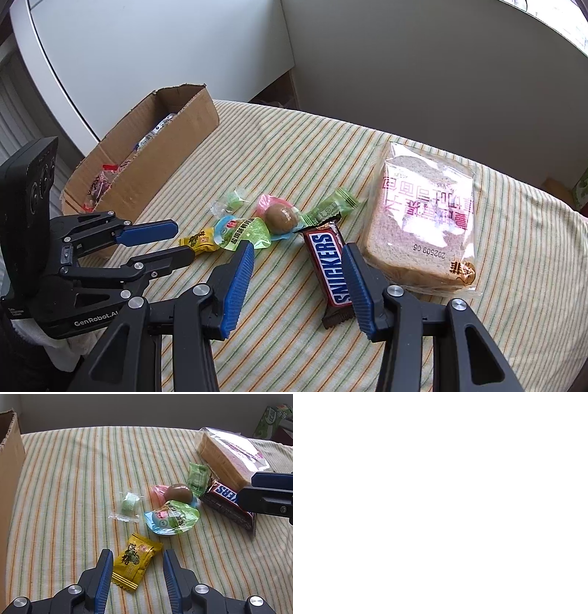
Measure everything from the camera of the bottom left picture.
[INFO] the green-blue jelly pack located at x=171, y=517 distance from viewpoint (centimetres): 15.2
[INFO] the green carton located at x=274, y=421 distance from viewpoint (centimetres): 65.7
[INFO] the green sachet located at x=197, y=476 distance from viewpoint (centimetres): 20.8
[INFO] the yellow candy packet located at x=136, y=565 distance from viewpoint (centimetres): 13.5
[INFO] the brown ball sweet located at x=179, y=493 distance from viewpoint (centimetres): 17.7
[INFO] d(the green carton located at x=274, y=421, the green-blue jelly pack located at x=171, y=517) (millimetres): 921
